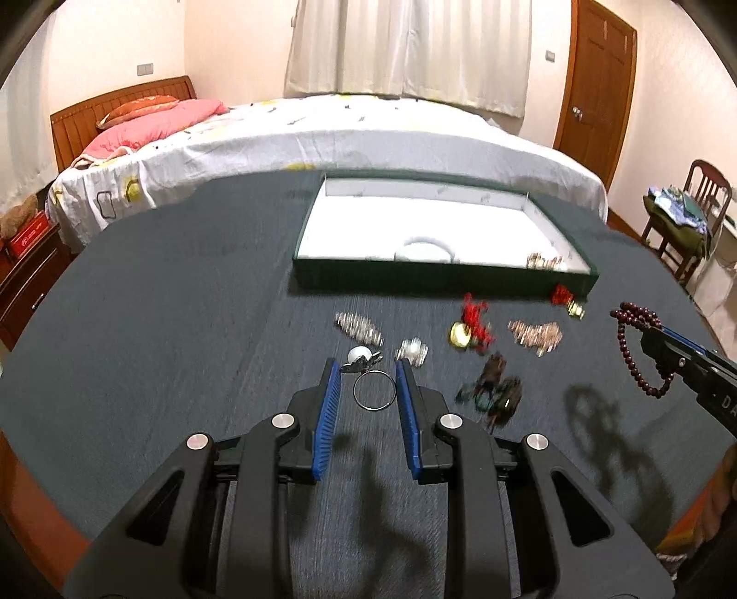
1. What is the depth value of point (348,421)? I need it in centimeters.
16.6 centimeters.
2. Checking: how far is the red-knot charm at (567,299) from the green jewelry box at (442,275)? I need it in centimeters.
14.7 centimeters.
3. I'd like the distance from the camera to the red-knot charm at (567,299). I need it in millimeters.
248 millimeters.
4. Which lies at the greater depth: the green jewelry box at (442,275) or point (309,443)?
The green jewelry box at (442,275).
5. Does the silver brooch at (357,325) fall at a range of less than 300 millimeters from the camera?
Yes.
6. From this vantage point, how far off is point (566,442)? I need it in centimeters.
14.8 centimeters.
